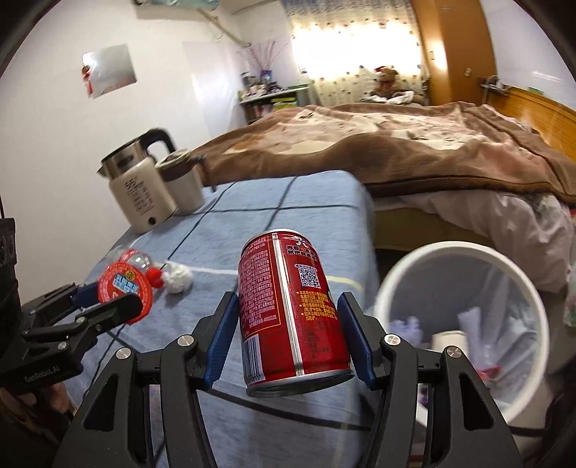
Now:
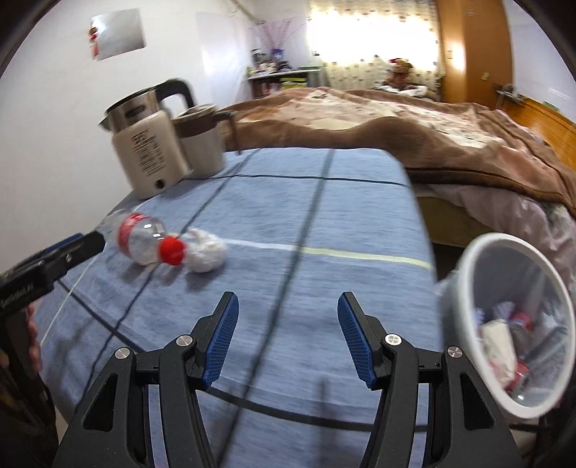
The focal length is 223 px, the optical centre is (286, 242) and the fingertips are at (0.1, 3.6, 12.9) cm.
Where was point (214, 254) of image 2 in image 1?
[181, 280]
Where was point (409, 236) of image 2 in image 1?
[341, 256]
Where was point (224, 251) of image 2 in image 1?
[189, 277]
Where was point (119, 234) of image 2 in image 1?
[118, 266]
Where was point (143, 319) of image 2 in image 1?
[135, 327]
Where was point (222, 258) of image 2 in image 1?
[187, 282]
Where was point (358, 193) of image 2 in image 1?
[304, 220]
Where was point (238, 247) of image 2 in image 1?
[201, 274]
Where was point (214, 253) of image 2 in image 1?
[181, 279]
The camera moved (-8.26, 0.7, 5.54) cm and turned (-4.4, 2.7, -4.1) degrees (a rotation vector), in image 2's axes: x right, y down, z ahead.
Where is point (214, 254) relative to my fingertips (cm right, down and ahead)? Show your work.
Same point in image 1: (181, 280)
Lens distortion: too large to triangulate
Depth ≈ 21.0 cm
Right of the camera ≈ -7.1 cm
Down from the camera ≈ 1.2 cm
From the fingertips = (right, down, depth) - fingertips = (-7.1, 1.2, 21.0) - (0.1, 3.6, 12.9) = (-7.2, -2.4, 8.1) cm
Between the fingers? no
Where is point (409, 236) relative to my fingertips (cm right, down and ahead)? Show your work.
Same point in image 1: (341, 256)
Lens distortion: too large to triangulate
Depth ≈ 21.9 cm
Right of the camera ≈ 13.6 cm
Down from the camera ≈ -0.7 cm
From the fingertips = (right, down, depth) - fingertips = (13.6, -0.7, 21.9) - (0.1, 3.6, 12.9) = (13.5, -4.3, 9.0) cm
Between the fingers? no
